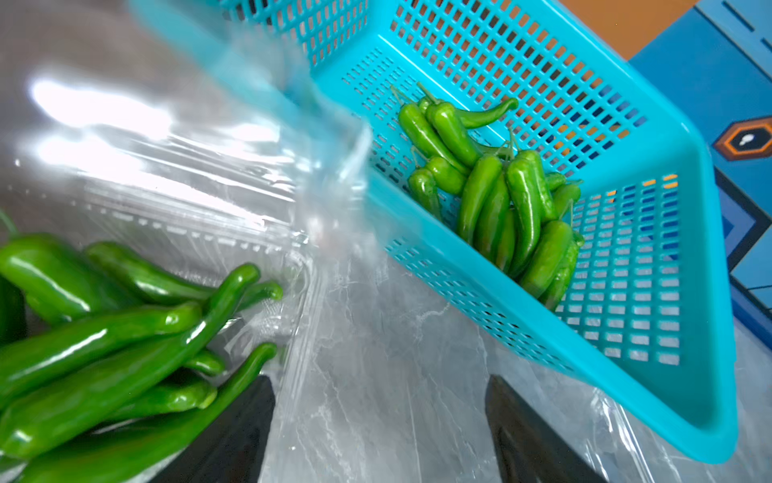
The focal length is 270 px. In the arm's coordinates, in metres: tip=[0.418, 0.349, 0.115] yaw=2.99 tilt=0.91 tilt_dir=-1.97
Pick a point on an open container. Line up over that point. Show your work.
Open container: at (200, 226)
Spot straight below the gripper: (335, 376)
Gap right in the picture ≈ -0.098 m
Gap up in the picture ≈ 0.087 m
Picture right, in the arm's axes = (cos(yaw), sin(yaw)) = (cos(2.99), sin(2.99)) = (-0.989, 0.151)
Picture up, in the arm's axes = (-sin(yaw), cos(yaw)) = (-0.151, -0.989)
Move = gap right * picture right + gap up * picture up = -0.098 * (-0.989, 0.151) + 0.087 * (-0.151, -0.989) = (0.084, -0.101) m
New position = tip + move = (0.418, 0.349) + (0.084, -0.101) = (0.502, 0.248) m
Length of the move = sqrt(0.084^2 + (-0.101)^2) = 0.131 m
Lined up before moving (within 0.02 m)? 0.131 >= 0.02, so no
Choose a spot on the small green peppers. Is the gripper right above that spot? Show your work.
Small green peppers: at (104, 334)
Spot straight below the gripper: (335, 376)
Gap right in the picture ≈ -0.108 m
Gap up in the picture ≈ 0.018 m
Picture right, in the arm's axes = (cos(yaw), sin(yaw)) = (cos(2.99), sin(2.99)) = (-0.989, 0.151)
Picture up, in the arm's axes = (-sin(yaw), cos(yaw)) = (-0.151, -0.989)
Move = gap right * picture right + gap up * picture up = -0.108 * (-0.989, 0.151) + 0.018 * (-0.151, -0.989) = (0.104, -0.034) m
New position = tip + move = (0.418, 0.349) + (0.104, -0.034) = (0.522, 0.315) m
Length of the move = sqrt(0.104^2 + (-0.034)^2) = 0.109 m
Lined up (within 0.02 m)? 0.109 >= 0.02, so no
